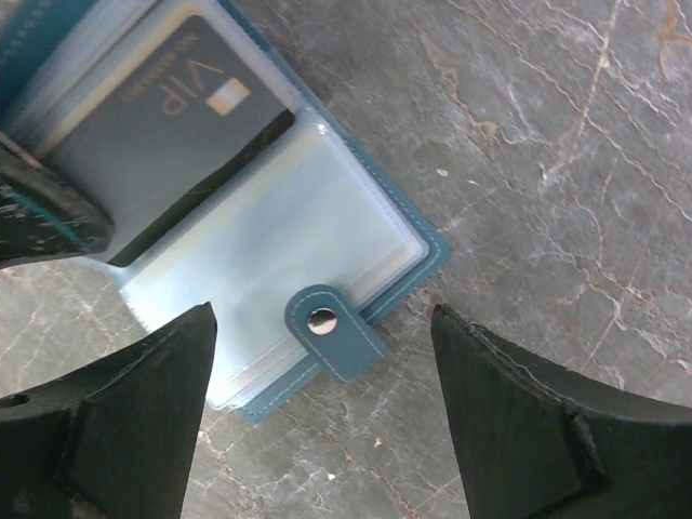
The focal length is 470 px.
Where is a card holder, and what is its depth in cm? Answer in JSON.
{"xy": [302, 233], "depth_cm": 16.3}
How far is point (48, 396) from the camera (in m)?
0.08
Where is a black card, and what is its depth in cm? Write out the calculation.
Position in the image: (190, 114)
Endpoints: (91, 197), (245, 66)
Apparent size = √((245 − 91)² + (197 − 66)²) = 202 px
Actual size ≈ 6.0 cm
Distance = focal length × actual size / apparent size = 470 × 6.0 / 202 = 14.0 cm
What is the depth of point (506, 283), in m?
0.18
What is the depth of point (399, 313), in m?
0.18
